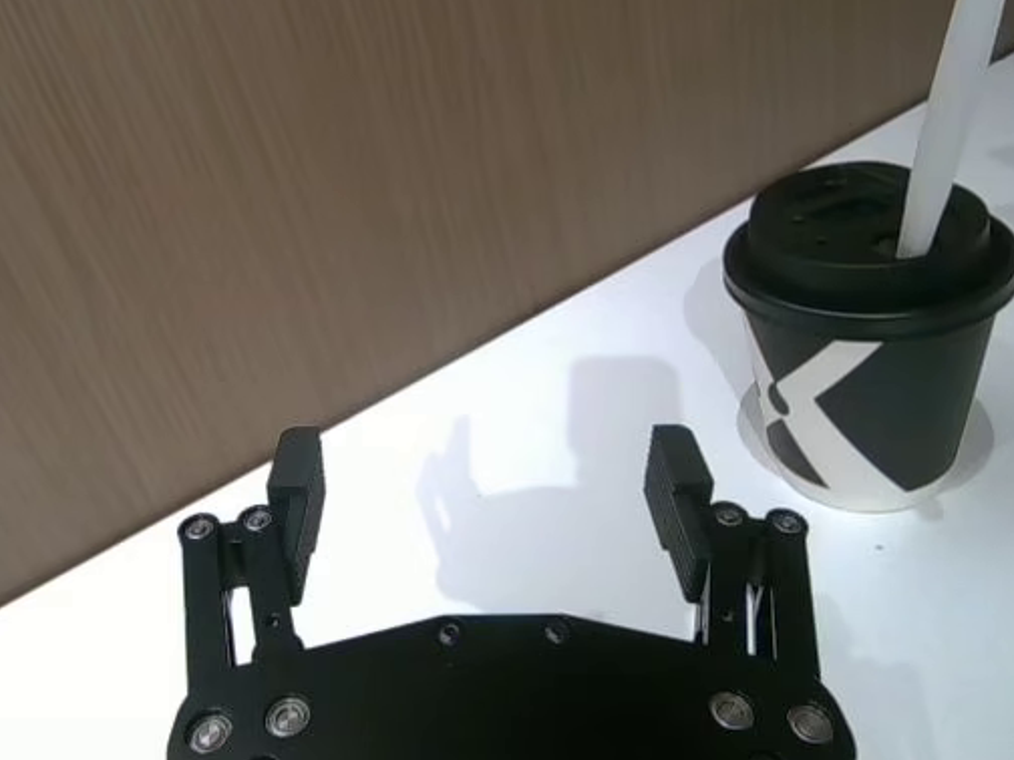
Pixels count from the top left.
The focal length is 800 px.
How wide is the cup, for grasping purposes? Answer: ~8.1 cm
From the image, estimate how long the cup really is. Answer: ~12.0 cm
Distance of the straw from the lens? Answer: ~22.4 cm
